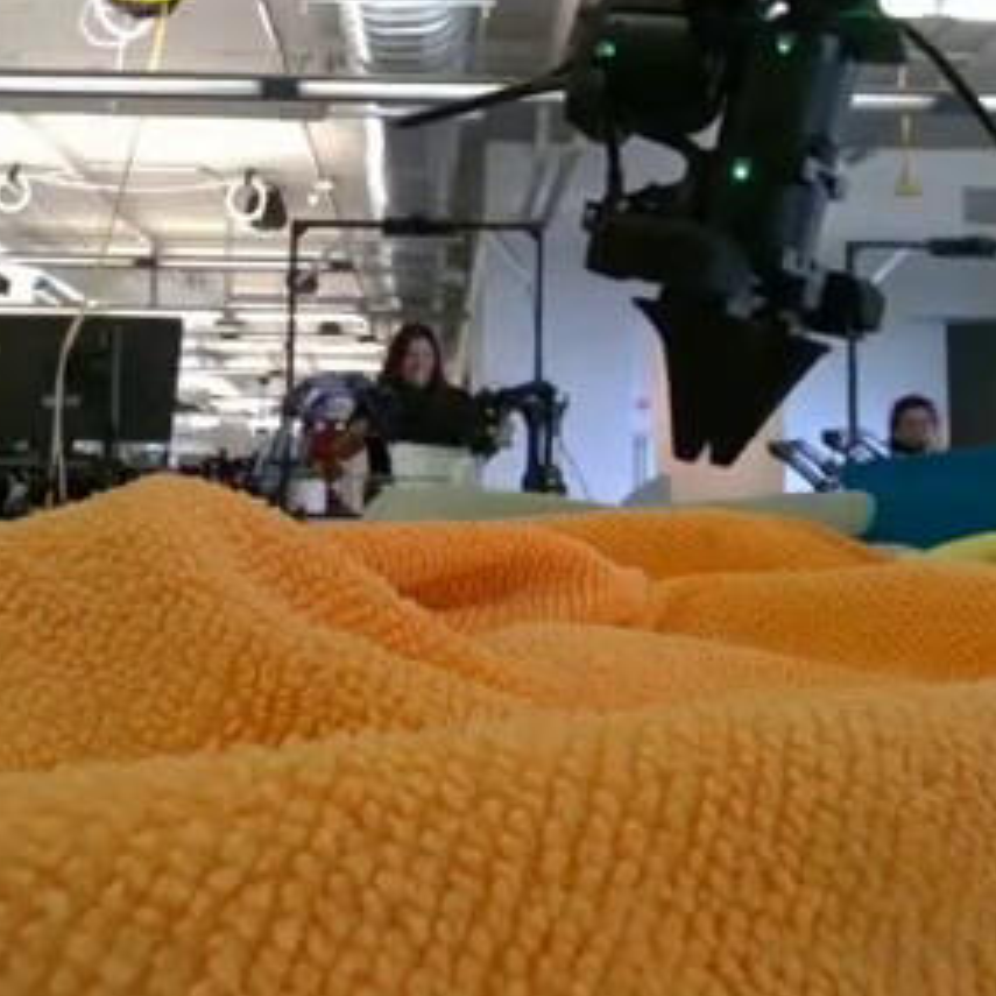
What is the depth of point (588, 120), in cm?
58.3
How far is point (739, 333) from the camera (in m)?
0.50
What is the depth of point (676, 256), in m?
0.47
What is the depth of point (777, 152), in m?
0.52
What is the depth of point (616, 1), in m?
0.58
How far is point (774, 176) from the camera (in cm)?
51.6
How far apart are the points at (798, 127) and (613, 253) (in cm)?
11.0
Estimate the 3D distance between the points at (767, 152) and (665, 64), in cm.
6.7
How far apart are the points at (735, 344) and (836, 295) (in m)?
0.10
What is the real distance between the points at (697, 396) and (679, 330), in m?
0.03
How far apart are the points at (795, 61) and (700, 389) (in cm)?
15.4
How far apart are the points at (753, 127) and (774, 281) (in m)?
0.08
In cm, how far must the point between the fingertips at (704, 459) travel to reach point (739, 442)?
2.3
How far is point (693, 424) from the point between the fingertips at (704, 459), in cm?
3.2
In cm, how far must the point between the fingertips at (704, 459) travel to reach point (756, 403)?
3.9
